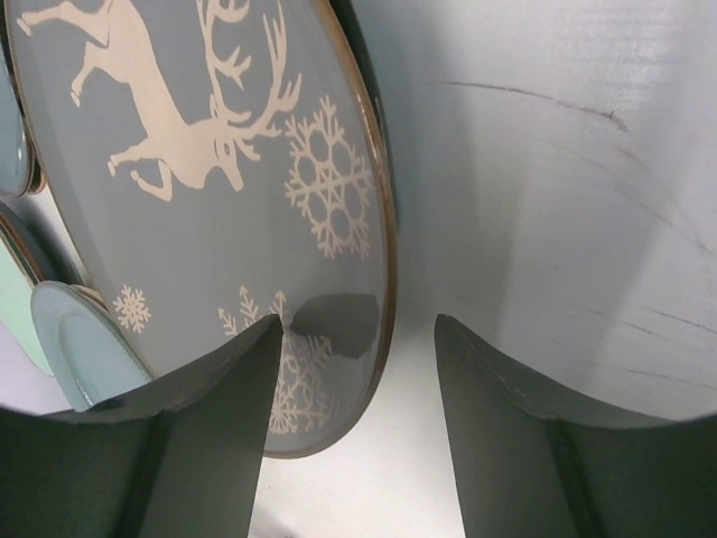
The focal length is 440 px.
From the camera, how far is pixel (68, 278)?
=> 38.9 centimetres
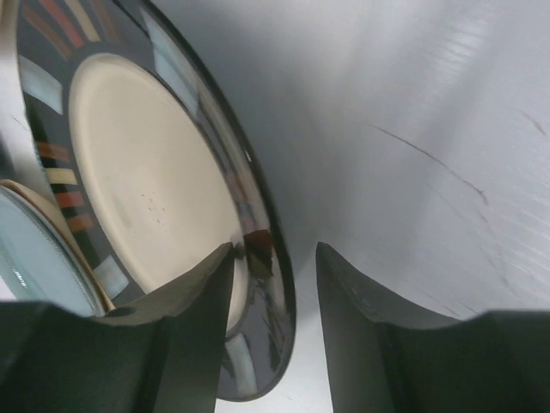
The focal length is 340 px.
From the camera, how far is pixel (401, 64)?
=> 11.5 centimetres
